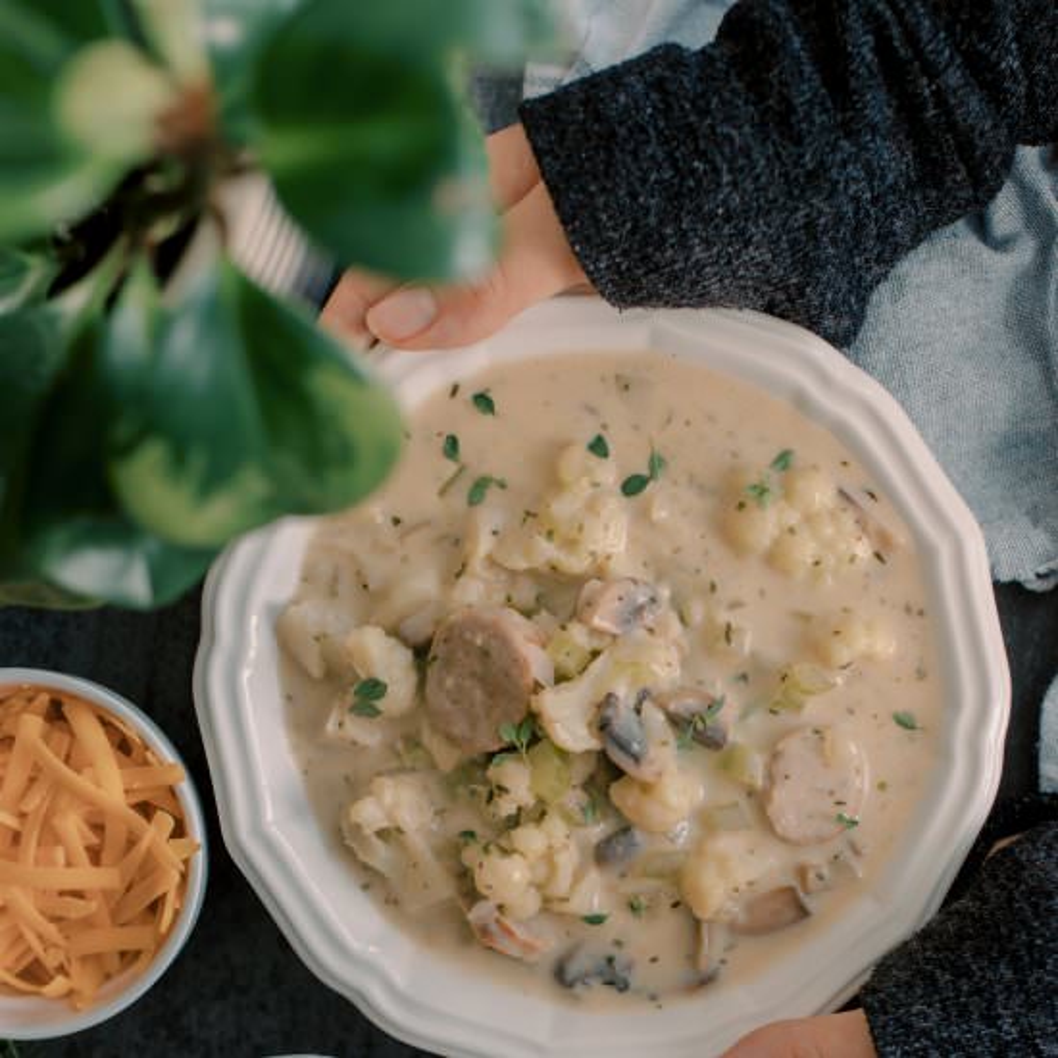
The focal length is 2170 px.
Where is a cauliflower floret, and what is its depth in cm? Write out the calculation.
Pixel: (601, 680)
Edge pixels: (545, 730), (674, 641)
Span in pixels = √((674 - 545)² + (730 - 641)²) = 157 px
Real span ≈ 4.3 cm
Distance from the camera = focal length · real span / span in pixels = 2170 · 4.3 / 157 = 59.4 cm
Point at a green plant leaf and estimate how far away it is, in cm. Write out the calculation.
Pixel: (237, 412)
Edge pixels: (106, 358), (383, 474)
Span in pixels = √((383 - 106)² + (474 - 358)²) = 300 px
Real span ≈ 5.3 cm
Distance from the camera = focal length · real span / span in pixels = 2170 · 5.3 / 300 = 38.3 cm
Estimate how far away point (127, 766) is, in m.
0.620
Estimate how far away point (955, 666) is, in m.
0.621
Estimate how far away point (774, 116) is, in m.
0.599
